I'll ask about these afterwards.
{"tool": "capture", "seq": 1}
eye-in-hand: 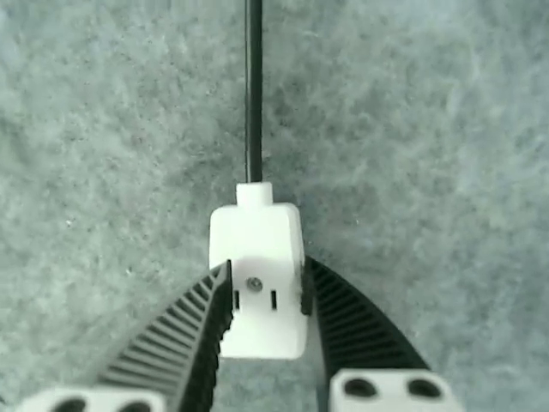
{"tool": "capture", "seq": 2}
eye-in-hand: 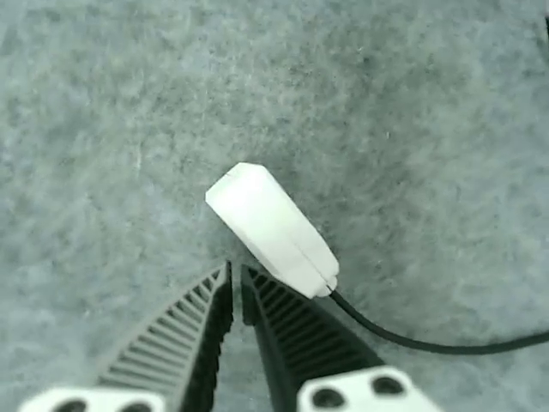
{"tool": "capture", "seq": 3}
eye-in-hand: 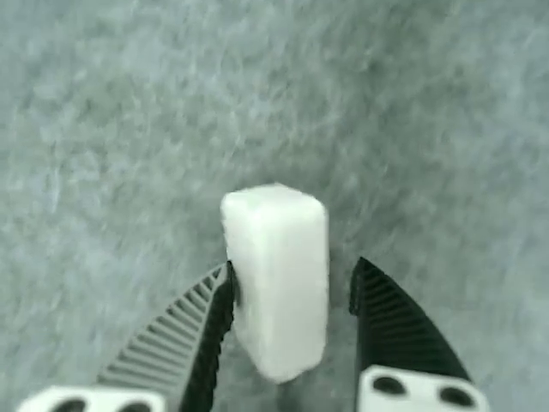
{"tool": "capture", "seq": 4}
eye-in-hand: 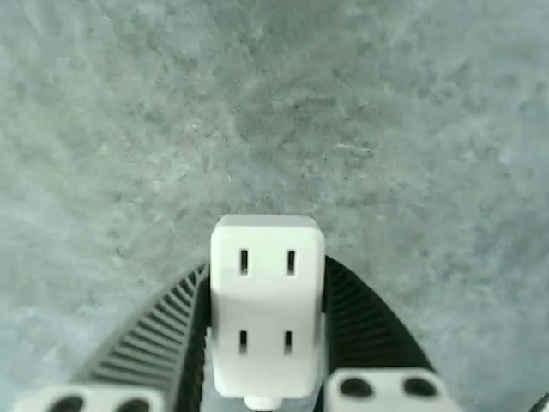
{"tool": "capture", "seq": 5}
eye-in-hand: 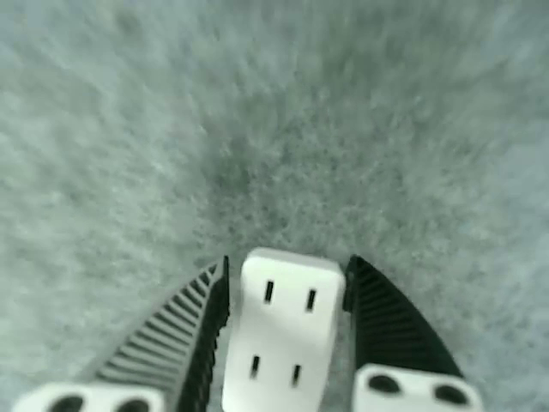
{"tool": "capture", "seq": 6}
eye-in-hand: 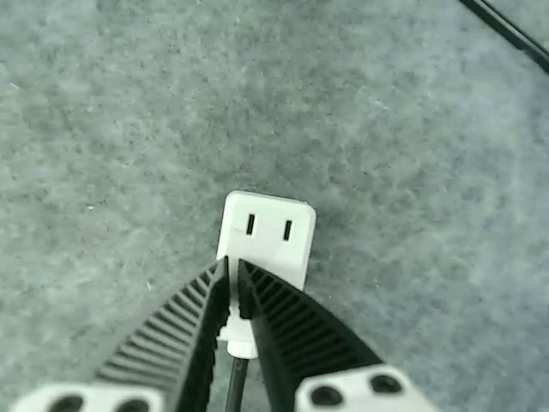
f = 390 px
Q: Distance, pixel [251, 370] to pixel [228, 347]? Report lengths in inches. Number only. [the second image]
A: 0.5
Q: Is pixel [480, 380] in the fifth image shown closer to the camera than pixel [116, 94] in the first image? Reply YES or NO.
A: NO.
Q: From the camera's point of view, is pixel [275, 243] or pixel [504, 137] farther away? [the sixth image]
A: pixel [504, 137]
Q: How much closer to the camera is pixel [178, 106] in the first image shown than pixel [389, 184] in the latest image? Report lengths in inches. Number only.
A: 0.8
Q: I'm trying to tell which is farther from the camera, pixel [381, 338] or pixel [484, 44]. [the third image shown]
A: pixel [484, 44]
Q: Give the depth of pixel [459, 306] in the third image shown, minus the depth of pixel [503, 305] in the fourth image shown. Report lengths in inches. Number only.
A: -2.5
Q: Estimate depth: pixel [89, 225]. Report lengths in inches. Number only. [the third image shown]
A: 4.6
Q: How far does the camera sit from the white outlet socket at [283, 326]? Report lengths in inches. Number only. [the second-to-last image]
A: 4.5
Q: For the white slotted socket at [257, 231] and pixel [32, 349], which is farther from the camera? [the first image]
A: pixel [32, 349]
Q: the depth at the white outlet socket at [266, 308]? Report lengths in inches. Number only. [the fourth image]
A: 4.4
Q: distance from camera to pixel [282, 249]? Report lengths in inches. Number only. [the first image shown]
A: 4.4
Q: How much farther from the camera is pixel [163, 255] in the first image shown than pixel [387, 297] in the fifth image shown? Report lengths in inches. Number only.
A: 1.0
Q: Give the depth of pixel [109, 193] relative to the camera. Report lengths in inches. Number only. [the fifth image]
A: 4.6
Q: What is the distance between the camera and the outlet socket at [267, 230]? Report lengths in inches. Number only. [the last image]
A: 4.8
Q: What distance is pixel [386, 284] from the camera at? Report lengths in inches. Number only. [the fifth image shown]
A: 4.4
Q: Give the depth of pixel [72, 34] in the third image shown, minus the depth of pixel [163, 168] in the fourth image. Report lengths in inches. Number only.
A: -2.6
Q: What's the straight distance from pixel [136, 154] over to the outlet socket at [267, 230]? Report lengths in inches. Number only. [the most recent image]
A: 2.2
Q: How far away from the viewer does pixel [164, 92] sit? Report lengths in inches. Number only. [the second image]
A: 5.8
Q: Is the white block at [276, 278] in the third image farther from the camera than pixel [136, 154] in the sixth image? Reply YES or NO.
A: NO.
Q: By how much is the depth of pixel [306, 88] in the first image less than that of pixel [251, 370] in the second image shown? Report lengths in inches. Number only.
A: 1.1
